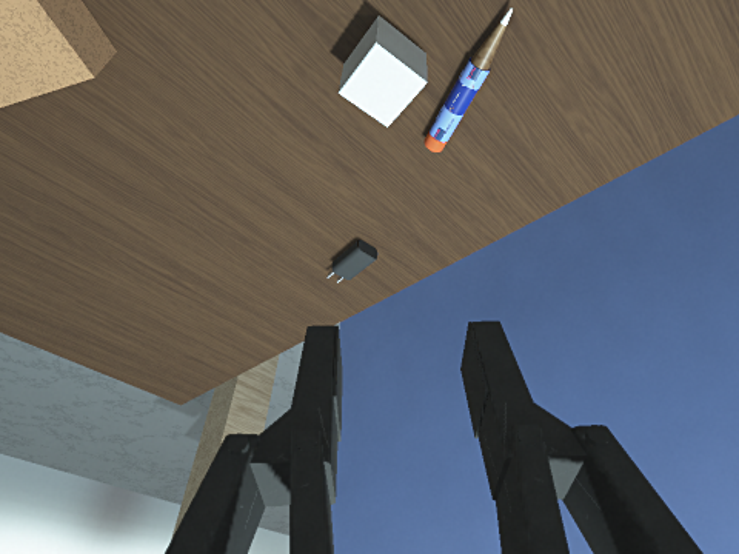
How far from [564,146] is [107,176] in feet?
1.356

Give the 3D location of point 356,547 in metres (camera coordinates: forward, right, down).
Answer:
(0.861, -0.024, 0.482)

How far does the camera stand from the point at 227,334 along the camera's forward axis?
25.79 inches

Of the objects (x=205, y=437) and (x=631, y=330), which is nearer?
(x=631, y=330)

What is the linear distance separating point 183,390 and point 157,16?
61.0 centimetres

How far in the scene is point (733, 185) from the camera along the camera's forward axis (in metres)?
0.716

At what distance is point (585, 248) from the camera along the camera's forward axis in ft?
2.764

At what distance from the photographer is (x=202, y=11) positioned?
33.4 cm

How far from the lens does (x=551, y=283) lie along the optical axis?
855 mm

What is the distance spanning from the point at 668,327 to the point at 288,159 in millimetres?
574

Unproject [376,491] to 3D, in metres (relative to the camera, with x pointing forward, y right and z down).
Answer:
(0.893, 0.012, 0.397)

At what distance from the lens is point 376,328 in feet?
3.764

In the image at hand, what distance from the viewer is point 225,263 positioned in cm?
54.1

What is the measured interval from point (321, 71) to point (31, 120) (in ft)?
0.852

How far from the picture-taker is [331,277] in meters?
0.549

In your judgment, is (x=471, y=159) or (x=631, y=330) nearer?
(x=471, y=159)
